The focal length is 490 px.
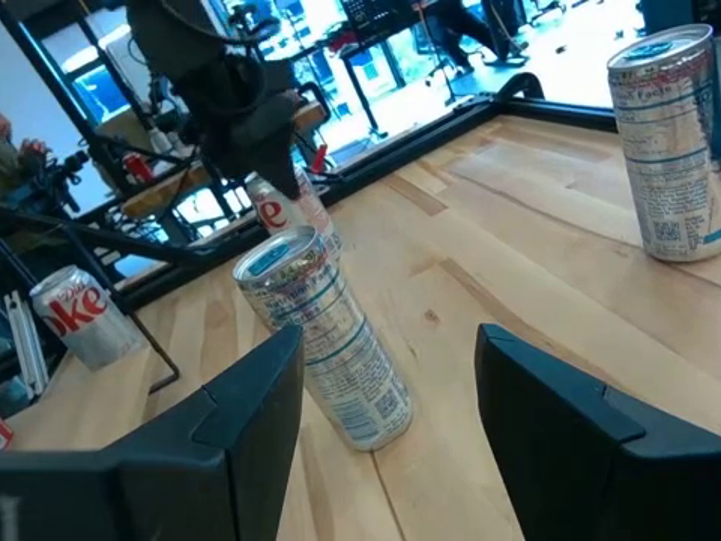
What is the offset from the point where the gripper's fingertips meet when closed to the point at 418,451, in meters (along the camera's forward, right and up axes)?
(0.179, 0.024, -0.088)

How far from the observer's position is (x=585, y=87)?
2.763 m

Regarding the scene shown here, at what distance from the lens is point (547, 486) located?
7.5cm

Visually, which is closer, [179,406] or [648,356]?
[179,406]

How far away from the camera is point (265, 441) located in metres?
0.074

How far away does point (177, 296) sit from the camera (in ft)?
2.242

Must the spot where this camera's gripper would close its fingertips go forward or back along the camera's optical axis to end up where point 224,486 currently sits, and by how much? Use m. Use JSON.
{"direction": "back", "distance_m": 0.051}

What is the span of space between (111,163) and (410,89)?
229.4cm

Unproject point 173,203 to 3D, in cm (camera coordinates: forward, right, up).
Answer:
(164.7, -63.2, 22.5)

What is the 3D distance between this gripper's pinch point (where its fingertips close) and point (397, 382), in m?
0.197

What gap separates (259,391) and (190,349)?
1.618ft

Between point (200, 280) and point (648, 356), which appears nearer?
point (648, 356)

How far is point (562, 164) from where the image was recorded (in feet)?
1.683

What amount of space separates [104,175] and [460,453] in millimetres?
1914

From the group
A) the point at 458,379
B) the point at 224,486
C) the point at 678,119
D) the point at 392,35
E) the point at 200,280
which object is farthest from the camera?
the point at 392,35

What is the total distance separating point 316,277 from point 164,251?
20.36 inches

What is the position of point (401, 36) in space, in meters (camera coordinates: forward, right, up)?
(3.374, 0.285, 1.612)

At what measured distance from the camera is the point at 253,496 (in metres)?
0.069

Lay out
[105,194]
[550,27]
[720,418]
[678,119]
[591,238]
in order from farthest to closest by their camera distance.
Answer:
[550,27]
[105,194]
[591,238]
[678,119]
[720,418]

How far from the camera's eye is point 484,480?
0.256 m

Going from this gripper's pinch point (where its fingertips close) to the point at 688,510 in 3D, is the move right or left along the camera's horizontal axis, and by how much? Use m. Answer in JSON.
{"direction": "right", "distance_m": 0.023}

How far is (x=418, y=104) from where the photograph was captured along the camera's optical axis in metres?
3.522

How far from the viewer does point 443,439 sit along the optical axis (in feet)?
0.943

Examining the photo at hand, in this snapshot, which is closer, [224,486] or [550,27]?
[224,486]

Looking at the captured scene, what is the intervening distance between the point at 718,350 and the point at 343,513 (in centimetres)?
22.1

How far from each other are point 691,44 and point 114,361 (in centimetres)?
55.2

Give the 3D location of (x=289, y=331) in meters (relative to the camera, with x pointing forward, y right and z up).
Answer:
(0.103, -0.015, -0.013)
